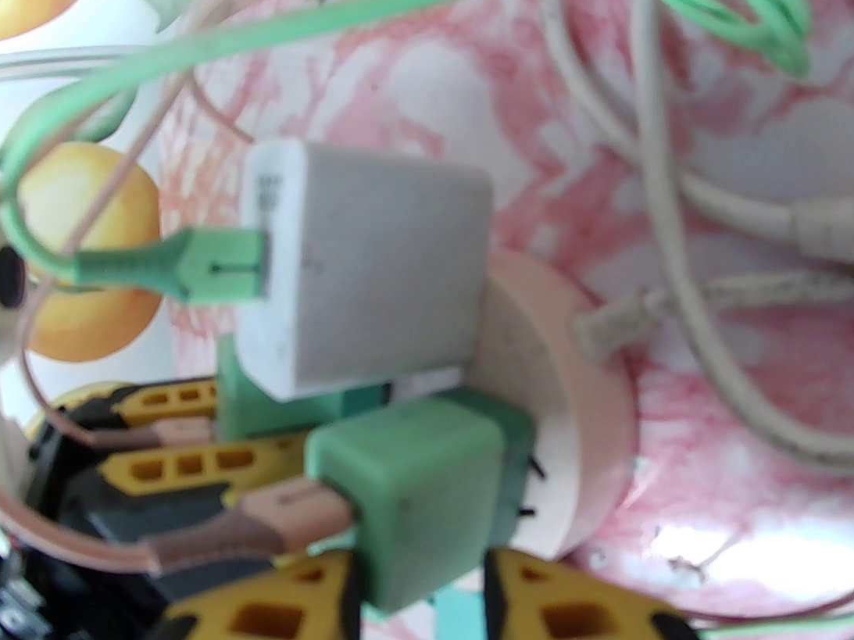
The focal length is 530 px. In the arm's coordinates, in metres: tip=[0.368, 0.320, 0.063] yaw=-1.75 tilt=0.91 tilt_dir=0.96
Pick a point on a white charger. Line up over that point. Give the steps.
White charger: pixel (376, 241)
Going straight down, the gripper lands at: (553, 516)
Error right in the picture ≈ -0.024 m
Error up in the picture ≈ 0.062 m
Picture right, in the arm's axes = (cos(yaw), sin(yaw)) = (cos(-1.75), sin(-1.75)) = (-0.178, -0.984)
Picture up, in the arm's axes = (-sin(yaw), cos(yaw)) = (0.984, -0.178)
Move = error right × picture right + error up × picture up = -0.024 × (-0.178, -0.984) + 0.062 × (0.984, -0.178) = (0.065, 0.013) m
Goal = tip + move = (0.368, 0.320) + (0.065, 0.013) = (0.433, 0.333) m
Distance to move = √(0.065² + 0.013²) = 0.066 m
Already lined up (within 0.02 m)? 0.066 ≥ 0.02, so no
